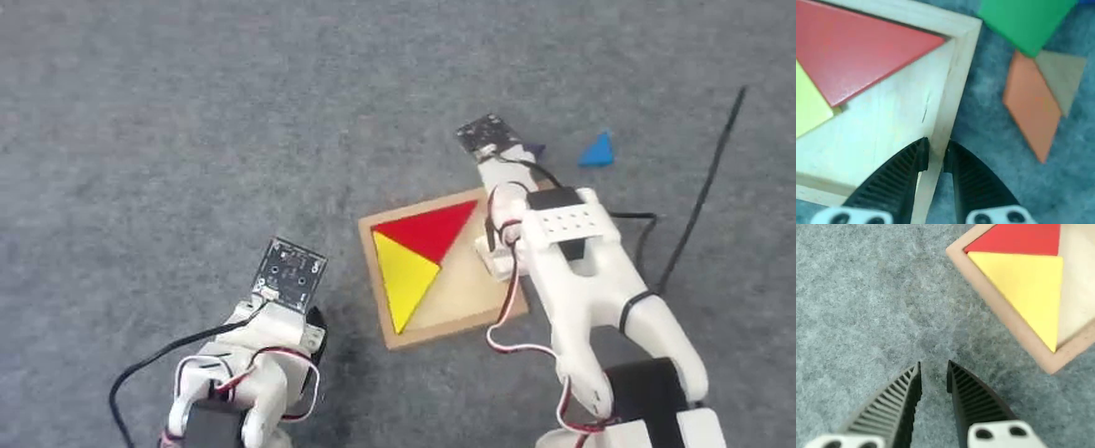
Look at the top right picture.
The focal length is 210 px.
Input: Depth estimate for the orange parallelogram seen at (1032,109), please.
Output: 0.125m.
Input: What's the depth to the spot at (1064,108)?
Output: 0.127m.
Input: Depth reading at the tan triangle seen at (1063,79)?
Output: 0.122m.
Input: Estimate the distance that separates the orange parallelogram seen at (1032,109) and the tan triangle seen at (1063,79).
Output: 0.024m.
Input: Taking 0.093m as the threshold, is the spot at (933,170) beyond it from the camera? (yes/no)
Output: Yes.
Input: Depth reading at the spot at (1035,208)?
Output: 0.149m.
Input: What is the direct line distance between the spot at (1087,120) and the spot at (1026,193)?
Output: 0.063m.
